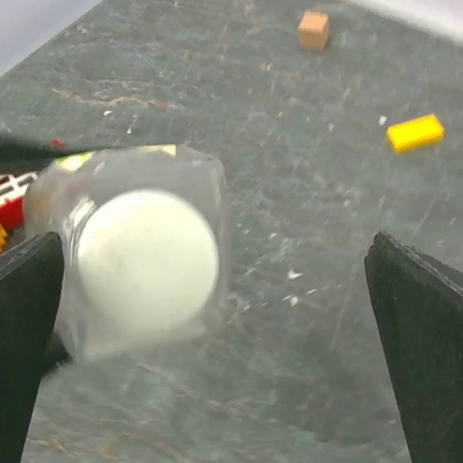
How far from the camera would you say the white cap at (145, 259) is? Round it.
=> about 14cm
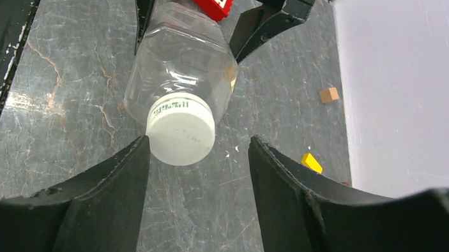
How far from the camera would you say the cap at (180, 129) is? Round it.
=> about 15cm
